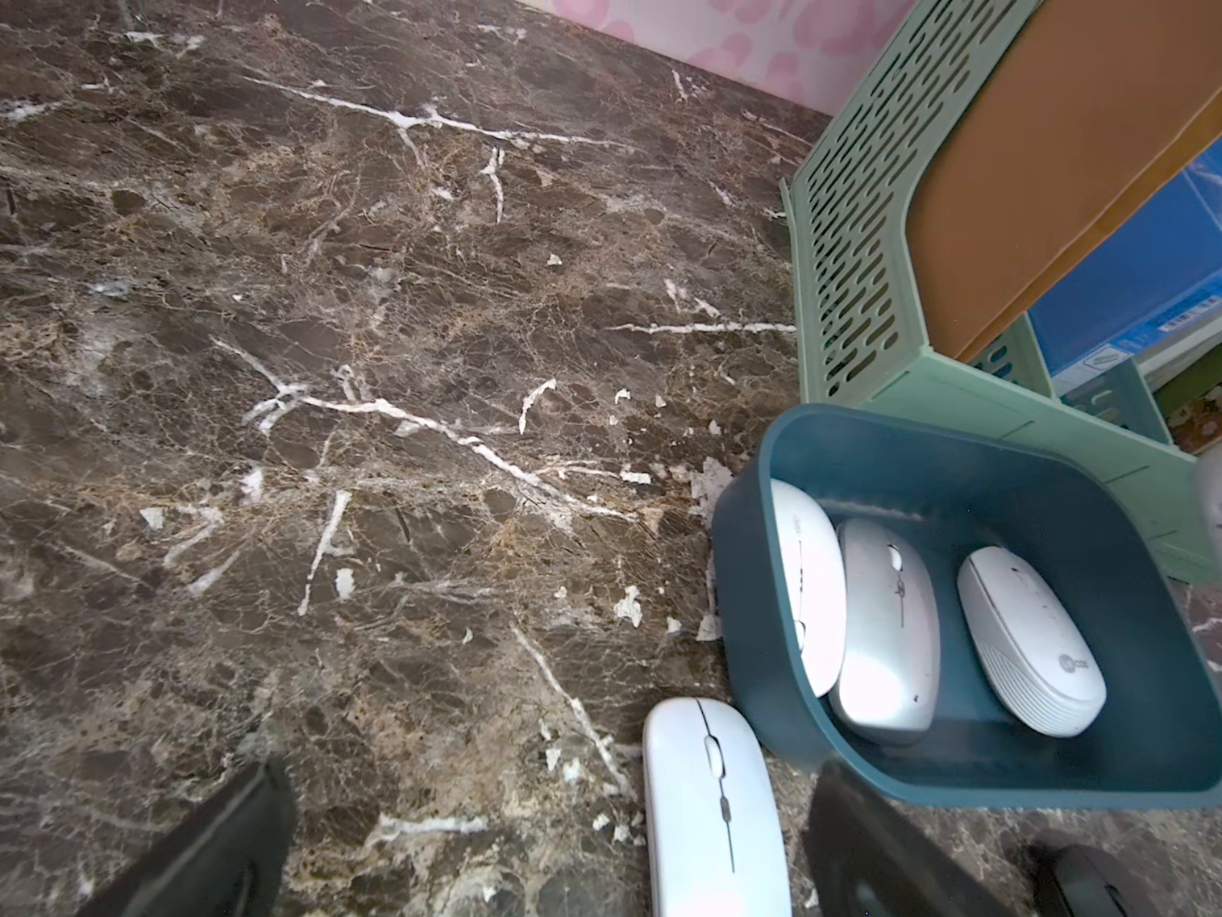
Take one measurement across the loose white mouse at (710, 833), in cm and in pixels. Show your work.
Real span ≈ 5.5 cm
Opposite edges: (648, 838), (780, 829)
Span in pixels = √((780 - 648)² + (838 - 829)²) = 132 px
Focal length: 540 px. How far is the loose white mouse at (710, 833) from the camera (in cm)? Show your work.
Depth = focal length · real span / span in pixels = 540 · 5.5 / 132 = 22.5 cm
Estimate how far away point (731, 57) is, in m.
0.538
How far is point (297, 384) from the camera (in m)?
0.272
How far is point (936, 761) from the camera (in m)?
0.275
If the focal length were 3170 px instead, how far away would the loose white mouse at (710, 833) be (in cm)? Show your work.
Depth = focal length · real span / span in pixels = 3170 · 5.5 / 132 = 132.1 cm
